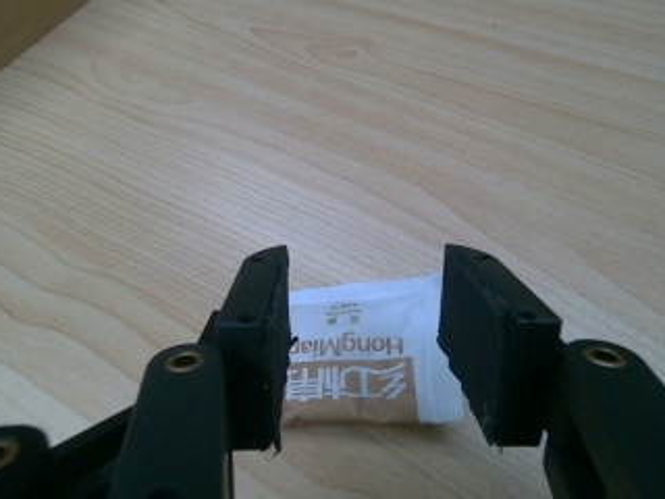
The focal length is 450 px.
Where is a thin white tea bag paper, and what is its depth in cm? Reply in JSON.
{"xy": [368, 373], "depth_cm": 13.2}
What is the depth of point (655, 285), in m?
0.154
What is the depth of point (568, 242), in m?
0.166
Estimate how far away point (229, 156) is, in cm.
20.7
